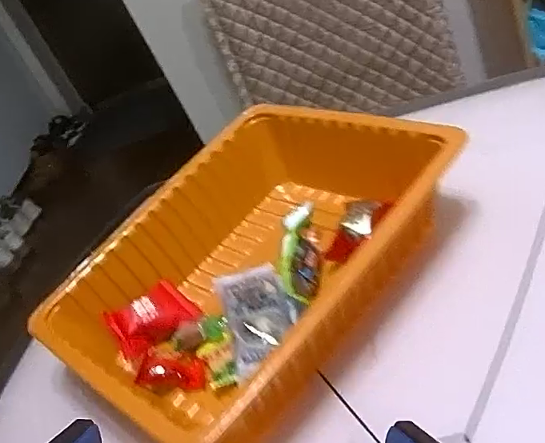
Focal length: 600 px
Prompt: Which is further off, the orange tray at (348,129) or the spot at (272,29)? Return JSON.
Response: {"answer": "spot at (272,29)"}

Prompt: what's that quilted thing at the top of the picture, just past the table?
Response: a chair back

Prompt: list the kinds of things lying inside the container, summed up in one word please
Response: candy

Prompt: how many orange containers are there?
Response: just one

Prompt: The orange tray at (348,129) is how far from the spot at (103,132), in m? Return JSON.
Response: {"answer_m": 2.64}

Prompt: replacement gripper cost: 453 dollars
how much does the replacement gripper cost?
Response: 453 dollars

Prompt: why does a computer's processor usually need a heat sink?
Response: it draws heat away from the processor so it doesn't overheat.

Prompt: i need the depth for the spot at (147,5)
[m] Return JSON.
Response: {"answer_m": 1.31}

